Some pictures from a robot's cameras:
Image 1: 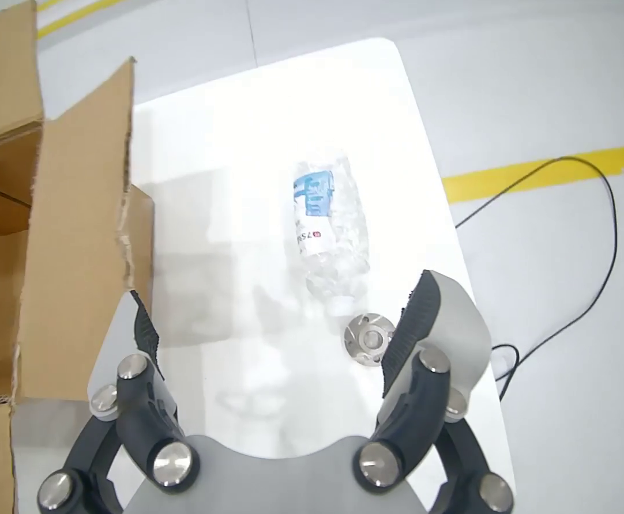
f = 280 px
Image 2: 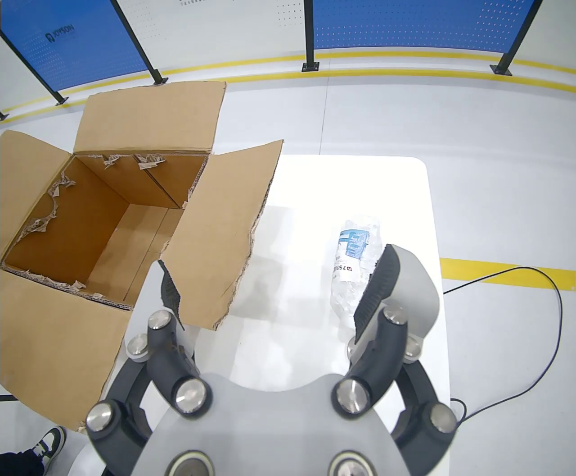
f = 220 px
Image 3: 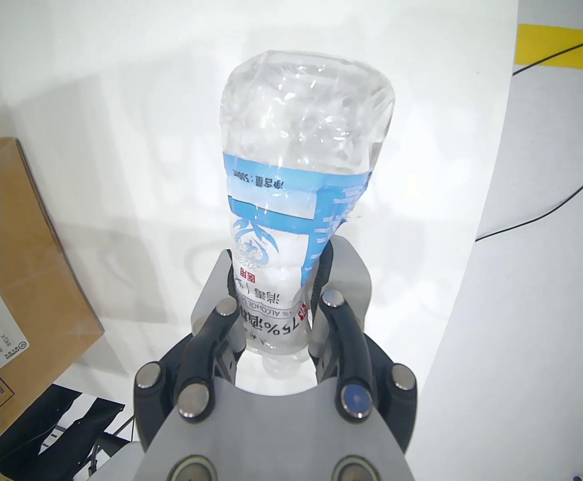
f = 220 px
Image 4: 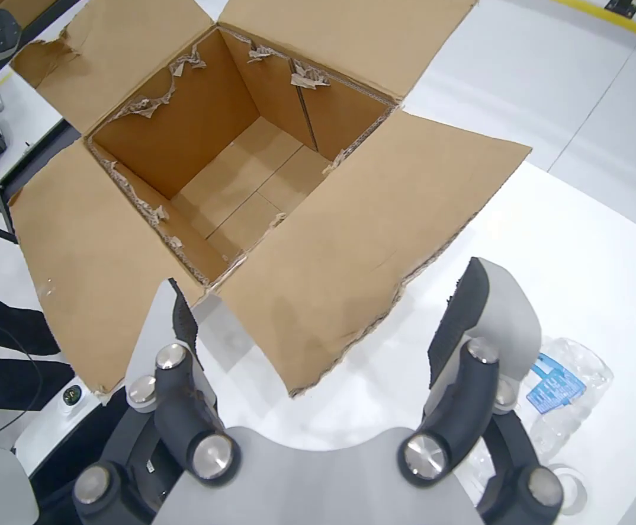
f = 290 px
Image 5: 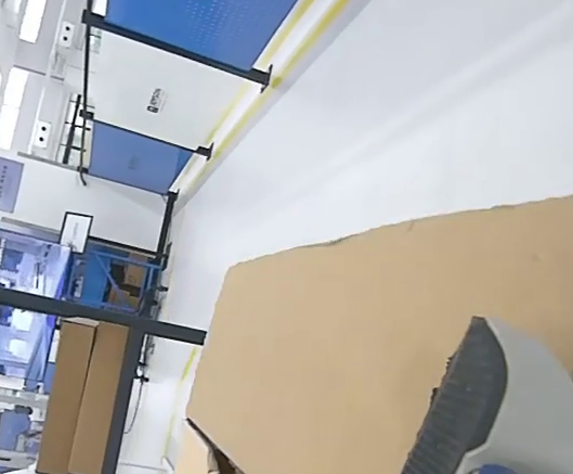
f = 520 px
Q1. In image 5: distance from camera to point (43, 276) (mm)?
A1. Looks like 3780 mm.

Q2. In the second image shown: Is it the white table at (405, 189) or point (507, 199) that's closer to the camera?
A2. The white table at (405, 189), I think.

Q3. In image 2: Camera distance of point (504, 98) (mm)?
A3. 1407 mm from the camera.

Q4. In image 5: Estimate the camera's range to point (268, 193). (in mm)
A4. Looks like 2803 mm.

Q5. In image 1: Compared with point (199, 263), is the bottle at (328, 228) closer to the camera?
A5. Yes.

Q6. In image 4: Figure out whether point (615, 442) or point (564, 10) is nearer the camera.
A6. I'd say point (615, 442).

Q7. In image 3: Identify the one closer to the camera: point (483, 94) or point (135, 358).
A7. The closer one is point (483, 94).

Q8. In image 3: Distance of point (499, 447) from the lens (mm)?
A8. Point (499, 447) sits about 1205 mm away.

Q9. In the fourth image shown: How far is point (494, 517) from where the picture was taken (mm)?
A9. 59 mm from the camera.

